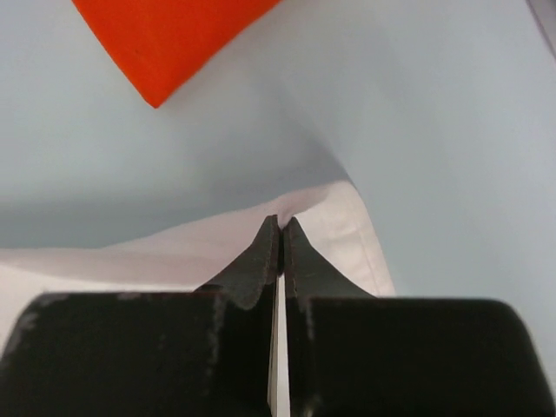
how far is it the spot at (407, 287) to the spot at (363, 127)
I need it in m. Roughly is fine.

About 0.12 m, straight-line.

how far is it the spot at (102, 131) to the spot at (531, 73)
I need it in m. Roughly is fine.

About 0.29 m, straight-line.

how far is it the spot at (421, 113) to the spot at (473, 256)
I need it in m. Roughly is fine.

About 0.11 m, straight-line.

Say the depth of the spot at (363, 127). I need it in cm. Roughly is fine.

That's 24 cm.

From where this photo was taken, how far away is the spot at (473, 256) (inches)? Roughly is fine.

It's 9 in away.

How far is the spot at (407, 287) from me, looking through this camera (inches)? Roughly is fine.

It's roughly 10 in from the lens.

